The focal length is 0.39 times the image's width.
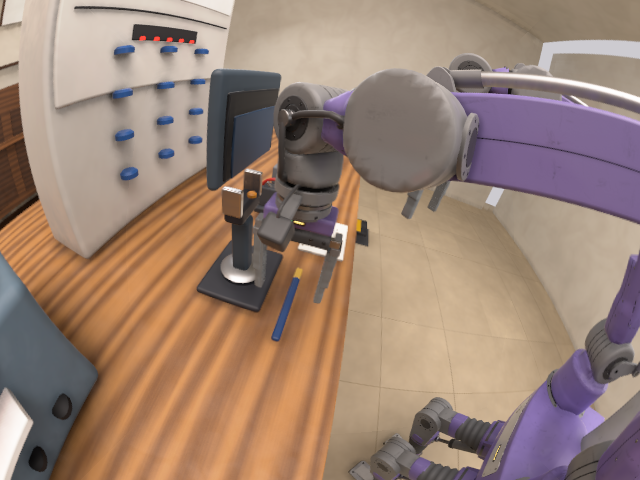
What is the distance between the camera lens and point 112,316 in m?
0.294

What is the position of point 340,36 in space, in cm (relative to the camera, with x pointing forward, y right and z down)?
(241.6, 26.4, -261.6)

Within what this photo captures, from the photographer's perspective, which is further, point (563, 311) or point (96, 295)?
point (563, 311)

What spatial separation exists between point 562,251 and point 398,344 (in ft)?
7.931

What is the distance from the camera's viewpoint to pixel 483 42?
79.21 inches

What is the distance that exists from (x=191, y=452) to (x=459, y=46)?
3937 mm

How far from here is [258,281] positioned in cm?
35.3

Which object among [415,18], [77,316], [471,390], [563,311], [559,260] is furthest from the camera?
[415,18]

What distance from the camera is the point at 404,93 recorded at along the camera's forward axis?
120 mm

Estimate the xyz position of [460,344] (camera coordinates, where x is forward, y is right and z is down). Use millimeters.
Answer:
(1303, 896, 666)

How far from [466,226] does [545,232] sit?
1122 mm

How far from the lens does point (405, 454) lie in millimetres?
459

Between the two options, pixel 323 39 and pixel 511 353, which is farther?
pixel 323 39

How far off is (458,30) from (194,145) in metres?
3.544

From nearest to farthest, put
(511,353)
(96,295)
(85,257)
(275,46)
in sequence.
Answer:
(96,295) → (85,257) → (511,353) → (275,46)

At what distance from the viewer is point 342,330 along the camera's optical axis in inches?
15.36

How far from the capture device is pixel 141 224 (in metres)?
0.484

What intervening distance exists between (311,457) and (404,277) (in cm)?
163.5

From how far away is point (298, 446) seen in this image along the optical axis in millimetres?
230

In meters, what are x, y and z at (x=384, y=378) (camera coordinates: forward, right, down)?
(1.076, 0.323, 0.694)

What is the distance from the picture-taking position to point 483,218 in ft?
10.238

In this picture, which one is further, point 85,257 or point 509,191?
point 509,191

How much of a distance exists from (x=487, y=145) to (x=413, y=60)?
3.394 metres
